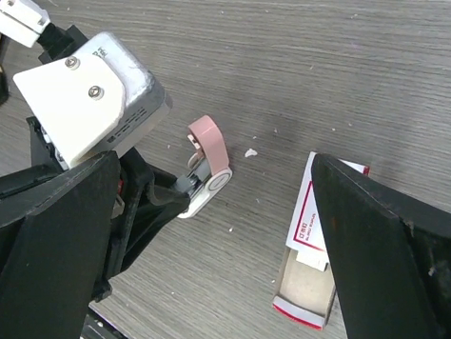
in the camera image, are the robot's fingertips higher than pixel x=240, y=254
yes
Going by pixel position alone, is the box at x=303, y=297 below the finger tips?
yes
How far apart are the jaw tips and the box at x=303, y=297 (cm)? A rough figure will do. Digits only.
17
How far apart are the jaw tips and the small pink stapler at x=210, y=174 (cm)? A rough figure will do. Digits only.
15
